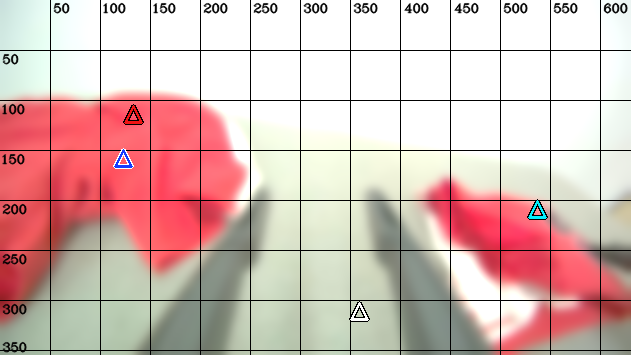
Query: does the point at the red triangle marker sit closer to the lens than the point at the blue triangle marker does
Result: no
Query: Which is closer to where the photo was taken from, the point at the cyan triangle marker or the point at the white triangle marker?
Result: point at the white triangle marker
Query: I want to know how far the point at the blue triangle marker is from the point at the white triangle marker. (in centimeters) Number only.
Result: 25.1
